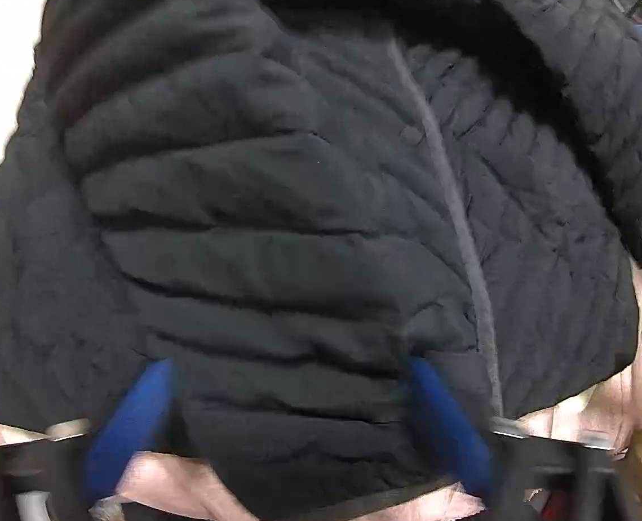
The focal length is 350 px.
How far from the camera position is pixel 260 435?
0.326ft

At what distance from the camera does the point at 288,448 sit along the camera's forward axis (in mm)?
99

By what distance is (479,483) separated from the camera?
0.066 meters

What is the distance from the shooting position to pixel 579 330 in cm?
18.9

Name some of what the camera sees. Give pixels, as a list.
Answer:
- pink blanket (189,487)
- black quilted jacket (291,200)
